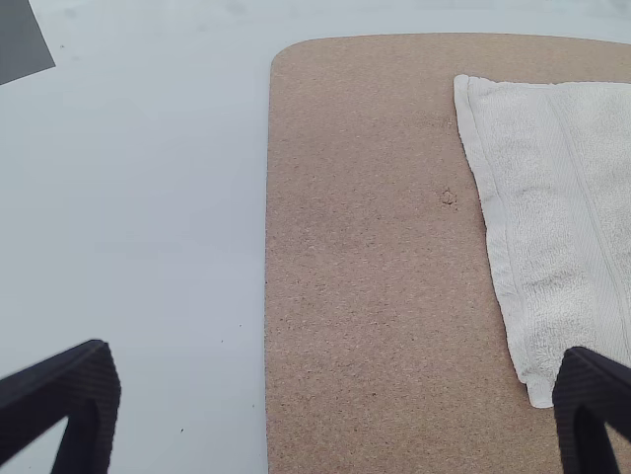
What is the distance between the camera and the surface at (96, 324) in cm? Tell me briefly. Answer: Depth: 32.1 cm.
Next: the surface at (328, 355) or the surface at (317, 218), which is closer to the camera? Tell me briefly. Answer: The surface at (328, 355) is closest.
Give me the depth of the surface at (252, 399). I need it in cm. Tell me briefly. Answer: Close to 29.3 cm.
